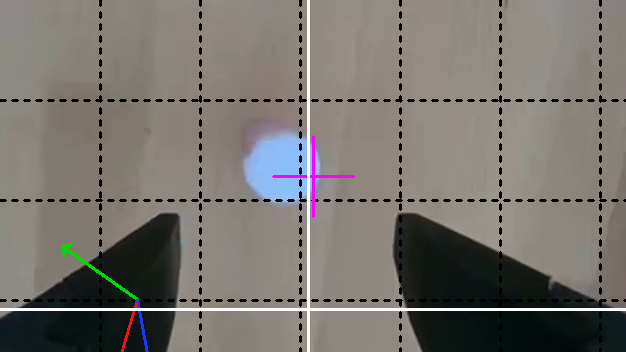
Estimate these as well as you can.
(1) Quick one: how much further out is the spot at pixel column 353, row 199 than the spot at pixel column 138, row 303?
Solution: 18.9 centimetres
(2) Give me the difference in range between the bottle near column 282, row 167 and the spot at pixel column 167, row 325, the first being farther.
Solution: 9.7 centimetres
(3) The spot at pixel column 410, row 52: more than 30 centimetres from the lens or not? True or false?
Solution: false
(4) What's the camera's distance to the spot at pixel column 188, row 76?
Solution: 23.5 centimetres
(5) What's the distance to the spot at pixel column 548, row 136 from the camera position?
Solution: 27.0 centimetres
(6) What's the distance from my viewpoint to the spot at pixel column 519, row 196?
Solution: 27.5 centimetres
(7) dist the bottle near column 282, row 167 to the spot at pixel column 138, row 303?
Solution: 11.9 centimetres
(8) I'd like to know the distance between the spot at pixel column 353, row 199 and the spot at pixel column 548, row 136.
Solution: 9.9 centimetres
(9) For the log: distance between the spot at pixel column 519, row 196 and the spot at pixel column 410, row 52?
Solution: 9.1 centimetres
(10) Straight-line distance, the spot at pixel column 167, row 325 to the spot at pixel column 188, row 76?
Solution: 16.5 centimetres
